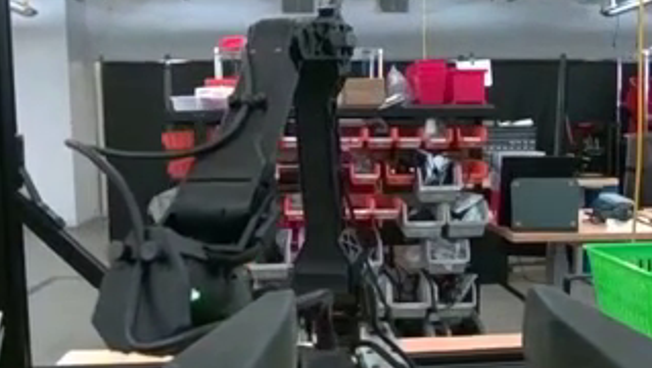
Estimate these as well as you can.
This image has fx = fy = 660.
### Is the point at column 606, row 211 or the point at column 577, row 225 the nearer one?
the point at column 577, row 225

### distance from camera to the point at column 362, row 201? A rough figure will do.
~2.4 metres

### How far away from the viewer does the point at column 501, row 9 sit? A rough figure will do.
~4.9 metres

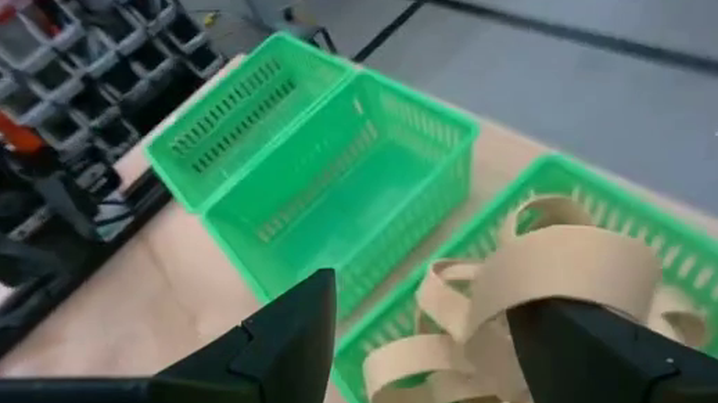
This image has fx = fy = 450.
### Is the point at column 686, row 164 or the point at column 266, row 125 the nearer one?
the point at column 266, row 125

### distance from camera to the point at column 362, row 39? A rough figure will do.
~2.1 metres

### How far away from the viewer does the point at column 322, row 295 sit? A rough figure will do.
~0.1 metres

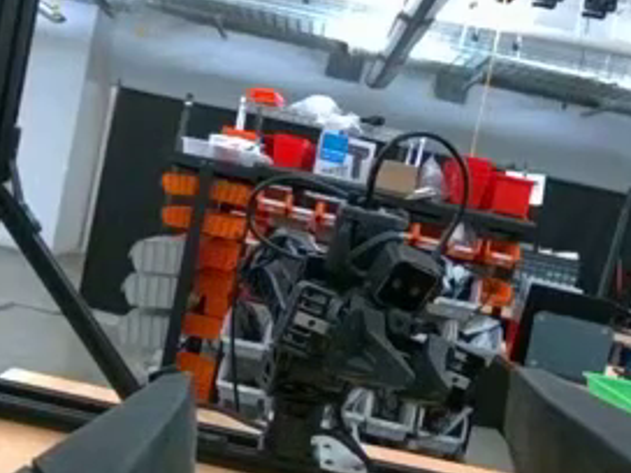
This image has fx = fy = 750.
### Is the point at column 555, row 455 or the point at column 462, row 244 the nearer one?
the point at column 555, row 455

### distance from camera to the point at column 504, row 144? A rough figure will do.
~5.1 metres

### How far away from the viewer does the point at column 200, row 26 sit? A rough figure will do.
~5.2 metres

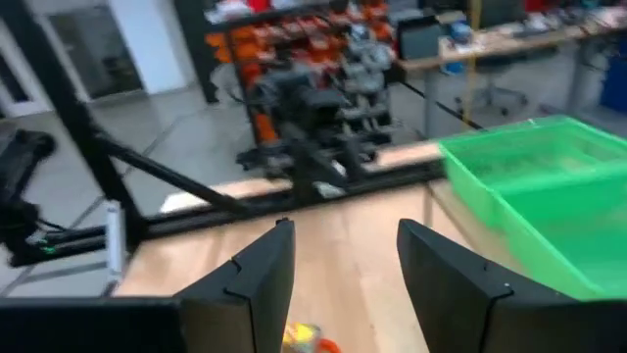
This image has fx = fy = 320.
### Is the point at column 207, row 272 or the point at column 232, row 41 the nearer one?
the point at column 207, row 272

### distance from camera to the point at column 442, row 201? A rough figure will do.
~0.6 metres

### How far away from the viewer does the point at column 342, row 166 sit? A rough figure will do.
~0.4 metres

